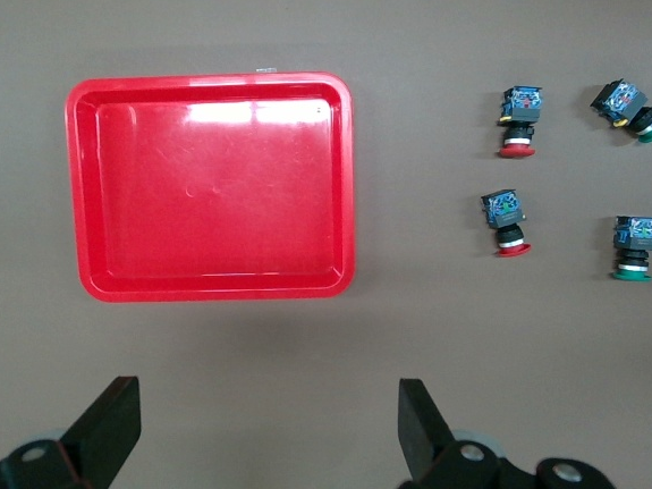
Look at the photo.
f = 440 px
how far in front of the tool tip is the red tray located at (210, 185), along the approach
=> 385 mm
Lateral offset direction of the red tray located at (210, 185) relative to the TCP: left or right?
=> Left
